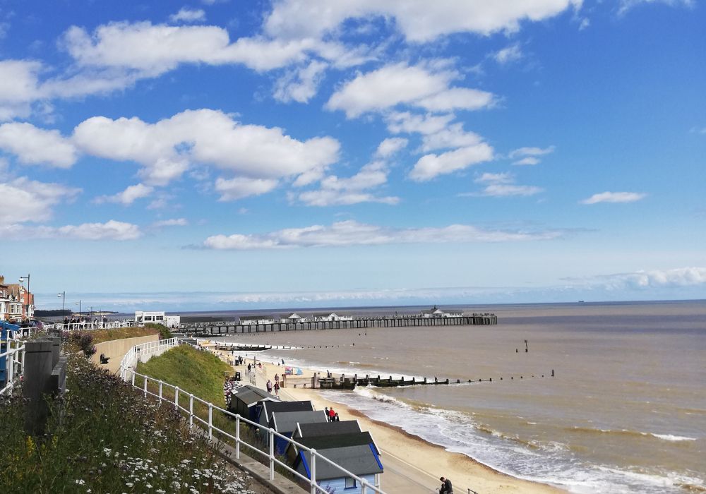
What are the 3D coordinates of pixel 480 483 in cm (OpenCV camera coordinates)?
(515, 955, 2191)

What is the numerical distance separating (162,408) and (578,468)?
20041 millimetres

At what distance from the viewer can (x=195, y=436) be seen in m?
9.44

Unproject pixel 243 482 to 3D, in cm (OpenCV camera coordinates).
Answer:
(-166, 357, 820)

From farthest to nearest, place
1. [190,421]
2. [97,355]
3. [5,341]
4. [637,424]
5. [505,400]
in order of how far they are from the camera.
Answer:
[505,400] > [637,424] > [97,355] > [5,341] > [190,421]

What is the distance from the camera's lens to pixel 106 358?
86.1 feet

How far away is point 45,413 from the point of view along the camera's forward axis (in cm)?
696

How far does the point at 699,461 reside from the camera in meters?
25.4

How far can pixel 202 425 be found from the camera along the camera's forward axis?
41.5 ft

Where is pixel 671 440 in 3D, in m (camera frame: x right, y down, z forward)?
(17.02, 10.31, 28.92)

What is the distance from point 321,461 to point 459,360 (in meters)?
54.4

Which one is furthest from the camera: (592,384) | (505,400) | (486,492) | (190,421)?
(592,384)

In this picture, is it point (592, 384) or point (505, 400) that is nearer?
point (505, 400)

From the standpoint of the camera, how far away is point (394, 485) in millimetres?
20516

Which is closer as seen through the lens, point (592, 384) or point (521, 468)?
point (521, 468)

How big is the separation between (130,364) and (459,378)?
35581mm

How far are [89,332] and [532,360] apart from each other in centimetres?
5125

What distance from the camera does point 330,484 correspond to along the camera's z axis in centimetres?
1471

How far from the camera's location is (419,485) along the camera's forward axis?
816 inches

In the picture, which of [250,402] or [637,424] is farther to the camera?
[637,424]

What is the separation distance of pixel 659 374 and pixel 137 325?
52.4 m

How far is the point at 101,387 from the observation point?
9.85m

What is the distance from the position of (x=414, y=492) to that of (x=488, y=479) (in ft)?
14.2
